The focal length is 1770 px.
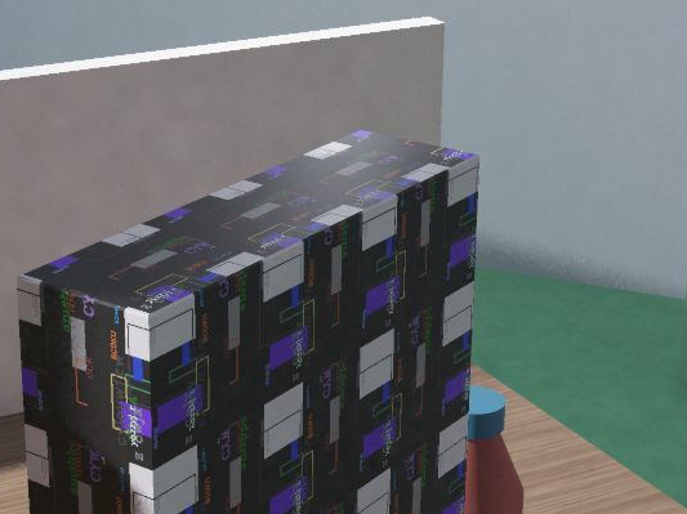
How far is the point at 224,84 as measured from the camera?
3.737ft

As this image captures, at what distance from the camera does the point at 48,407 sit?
56.8 cm

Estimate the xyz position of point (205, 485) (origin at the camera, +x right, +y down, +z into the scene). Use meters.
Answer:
(-0.045, 0.074, 0.574)

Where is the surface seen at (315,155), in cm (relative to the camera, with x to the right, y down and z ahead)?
(-1.1, -3.9, 67.7)

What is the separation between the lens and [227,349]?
0.568 metres

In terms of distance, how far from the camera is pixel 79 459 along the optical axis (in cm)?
56.7

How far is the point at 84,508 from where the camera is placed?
572 millimetres

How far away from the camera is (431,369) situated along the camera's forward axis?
2.248 ft

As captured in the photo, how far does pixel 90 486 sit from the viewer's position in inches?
22.33

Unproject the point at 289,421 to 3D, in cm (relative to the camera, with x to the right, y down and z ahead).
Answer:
(-1.9, 5.7, 60.8)

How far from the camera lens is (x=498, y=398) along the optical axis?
2.708 ft

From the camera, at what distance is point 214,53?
1128 millimetres
